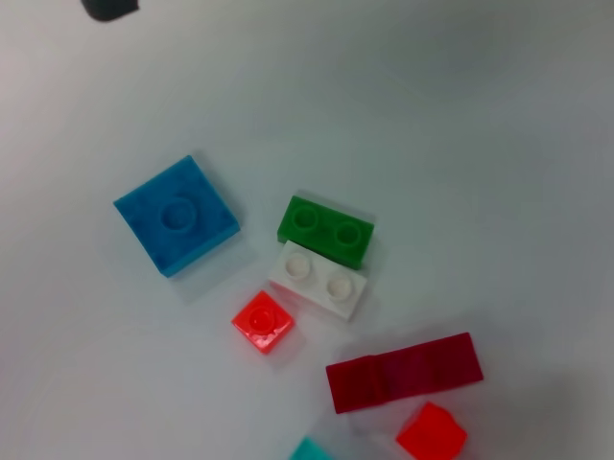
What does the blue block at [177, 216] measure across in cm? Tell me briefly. Roughly 3.1 centimetres.
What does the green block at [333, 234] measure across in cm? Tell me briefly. Roughly 1.6 centimetres.
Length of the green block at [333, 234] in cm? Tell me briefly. 3.1 centimetres end to end.
